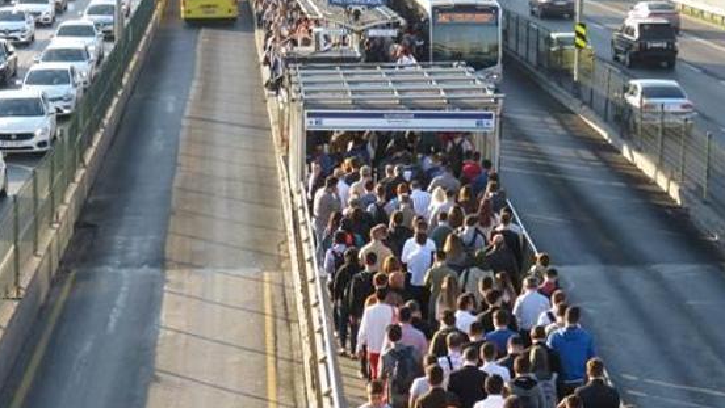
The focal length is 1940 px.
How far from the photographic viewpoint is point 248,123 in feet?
154

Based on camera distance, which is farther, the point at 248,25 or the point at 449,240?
the point at 248,25

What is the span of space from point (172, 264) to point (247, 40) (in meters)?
38.4

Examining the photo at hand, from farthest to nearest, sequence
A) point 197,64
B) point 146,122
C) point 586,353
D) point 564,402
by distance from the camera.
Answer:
point 197,64, point 146,122, point 586,353, point 564,402

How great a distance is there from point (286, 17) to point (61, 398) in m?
34.5

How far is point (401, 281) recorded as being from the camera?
63.8 ft

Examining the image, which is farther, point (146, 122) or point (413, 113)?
point (146, 122)

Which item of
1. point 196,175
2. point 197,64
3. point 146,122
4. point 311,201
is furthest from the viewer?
point 197,64

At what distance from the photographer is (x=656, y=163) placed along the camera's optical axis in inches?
1485

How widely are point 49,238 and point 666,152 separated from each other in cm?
1315

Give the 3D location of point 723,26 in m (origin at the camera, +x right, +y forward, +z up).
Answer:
(14.36, 76.99, 7.06)

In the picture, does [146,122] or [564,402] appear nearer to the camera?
[564,402]

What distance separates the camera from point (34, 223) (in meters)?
28.8

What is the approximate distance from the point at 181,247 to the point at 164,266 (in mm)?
1561

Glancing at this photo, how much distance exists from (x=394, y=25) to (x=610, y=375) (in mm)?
24537

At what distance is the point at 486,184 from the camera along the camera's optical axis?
90.0 ft

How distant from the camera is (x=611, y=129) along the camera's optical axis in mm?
43012

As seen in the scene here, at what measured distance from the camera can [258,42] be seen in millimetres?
65514

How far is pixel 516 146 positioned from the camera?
42456 millimetres

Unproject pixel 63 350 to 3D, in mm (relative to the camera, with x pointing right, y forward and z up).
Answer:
(-3838, 24954, -1890)

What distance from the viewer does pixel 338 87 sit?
3071 centimetres

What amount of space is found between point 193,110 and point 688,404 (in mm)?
28479

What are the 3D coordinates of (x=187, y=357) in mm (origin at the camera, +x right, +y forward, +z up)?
(-2215, 24515, -1942)
